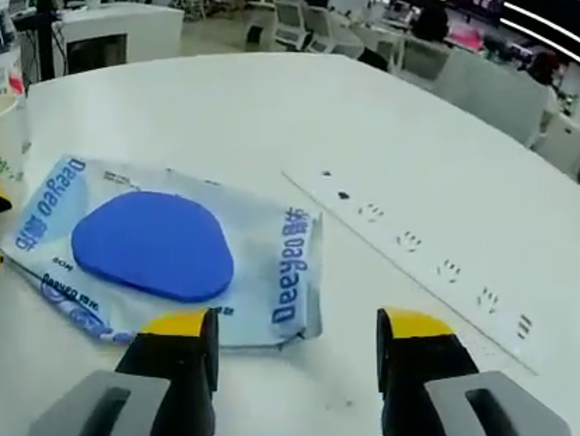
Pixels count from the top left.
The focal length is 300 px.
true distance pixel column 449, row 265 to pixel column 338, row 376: 0.14 meters
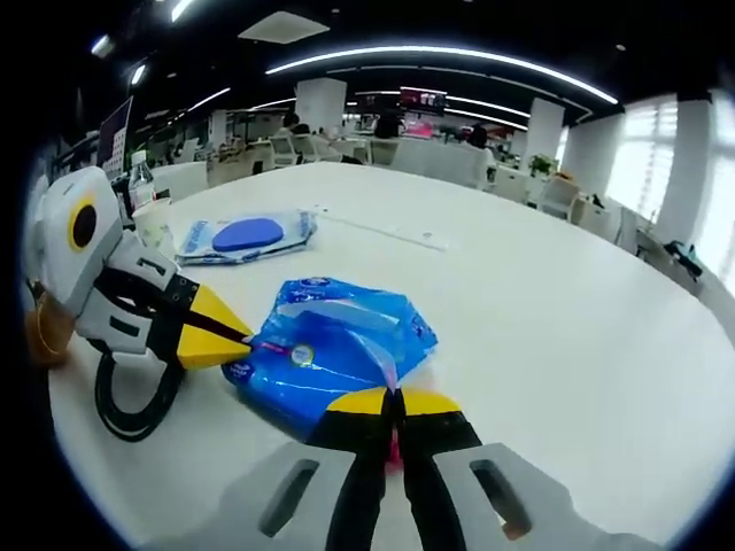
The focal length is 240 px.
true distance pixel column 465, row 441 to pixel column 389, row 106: 4.04 meters
